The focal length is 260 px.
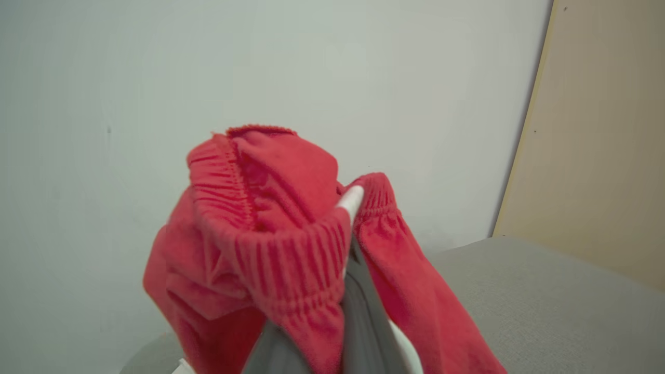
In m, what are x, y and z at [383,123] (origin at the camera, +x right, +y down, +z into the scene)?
(0.138, -0.220, 0.673)

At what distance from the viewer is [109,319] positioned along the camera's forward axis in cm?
49.5

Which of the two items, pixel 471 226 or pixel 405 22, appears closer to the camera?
pixel 405 22

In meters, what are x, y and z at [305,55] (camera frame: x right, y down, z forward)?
(-0.054, -0.316, 0.528)

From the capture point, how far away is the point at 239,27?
1.505 ft

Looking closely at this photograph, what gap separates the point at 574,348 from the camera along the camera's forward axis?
30.7 centimetres

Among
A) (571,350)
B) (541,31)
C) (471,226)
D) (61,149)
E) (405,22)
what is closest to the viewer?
(571,350)

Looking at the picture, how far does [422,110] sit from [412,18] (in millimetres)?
226

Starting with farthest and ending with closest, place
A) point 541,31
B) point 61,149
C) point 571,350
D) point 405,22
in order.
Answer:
point 541,31 → point 405,22 → point 61,149 → point 571,350

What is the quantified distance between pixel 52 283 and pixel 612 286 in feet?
3.34

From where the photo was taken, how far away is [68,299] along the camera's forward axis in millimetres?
450

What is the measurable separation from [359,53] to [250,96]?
10.73 inches

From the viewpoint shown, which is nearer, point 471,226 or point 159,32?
point 159,32

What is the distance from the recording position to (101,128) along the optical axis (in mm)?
407

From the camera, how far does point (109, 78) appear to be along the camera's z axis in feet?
1.29

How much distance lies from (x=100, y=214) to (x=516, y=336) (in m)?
0.69

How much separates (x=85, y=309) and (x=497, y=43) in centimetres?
119.7

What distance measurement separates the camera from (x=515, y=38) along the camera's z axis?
2.367 feet

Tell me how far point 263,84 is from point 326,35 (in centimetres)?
17.6

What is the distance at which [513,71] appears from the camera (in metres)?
0.76

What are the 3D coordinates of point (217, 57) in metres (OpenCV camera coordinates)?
(-0.208, -0.271, 0.457)

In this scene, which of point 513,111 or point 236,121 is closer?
point 236,121

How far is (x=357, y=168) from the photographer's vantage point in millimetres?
670
